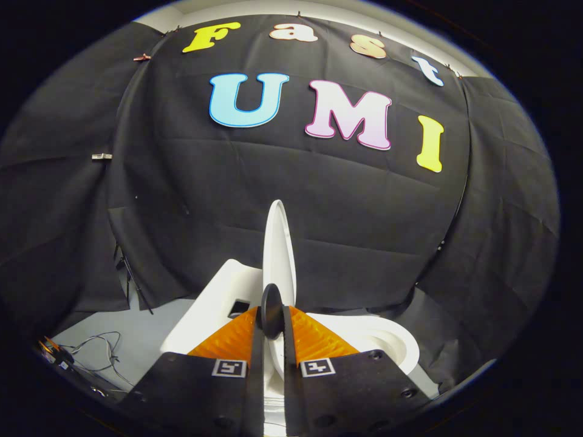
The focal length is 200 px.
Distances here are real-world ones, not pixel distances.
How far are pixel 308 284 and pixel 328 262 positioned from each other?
0.651 ft

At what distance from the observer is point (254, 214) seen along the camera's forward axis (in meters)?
0.89

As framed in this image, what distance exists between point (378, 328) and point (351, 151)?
0.81m

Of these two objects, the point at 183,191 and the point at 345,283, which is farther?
the point at 345,283

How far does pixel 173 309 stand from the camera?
1.16 meters

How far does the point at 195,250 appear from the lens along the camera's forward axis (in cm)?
97.9

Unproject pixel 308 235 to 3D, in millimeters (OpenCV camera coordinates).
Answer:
(83, 94, 924)

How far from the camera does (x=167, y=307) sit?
1.15 metres

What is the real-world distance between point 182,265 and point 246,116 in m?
1.02

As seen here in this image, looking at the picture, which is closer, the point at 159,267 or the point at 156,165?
the point at 156,165

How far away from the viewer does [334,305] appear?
1.13 metres

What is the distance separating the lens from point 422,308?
1.03 m

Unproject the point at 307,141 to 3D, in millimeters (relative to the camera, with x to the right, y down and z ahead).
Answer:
(72, -368, 760)

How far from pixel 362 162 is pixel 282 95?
0.49 m

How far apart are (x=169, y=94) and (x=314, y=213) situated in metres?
1.01

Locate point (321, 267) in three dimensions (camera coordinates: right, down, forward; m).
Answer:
(0.162, 0.299, 0.999)

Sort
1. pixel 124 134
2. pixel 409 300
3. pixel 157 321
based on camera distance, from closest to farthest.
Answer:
pixel 124 134
pixel 157 321
pixel 409 300

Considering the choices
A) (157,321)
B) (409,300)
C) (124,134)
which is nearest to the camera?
(124,134)

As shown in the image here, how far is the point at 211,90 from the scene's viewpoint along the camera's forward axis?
2.131 feet

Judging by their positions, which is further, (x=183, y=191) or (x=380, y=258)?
(x=380, y=258)

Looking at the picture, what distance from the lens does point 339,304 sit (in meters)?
1.13

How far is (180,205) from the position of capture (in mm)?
866

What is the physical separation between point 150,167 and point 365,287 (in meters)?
1.45
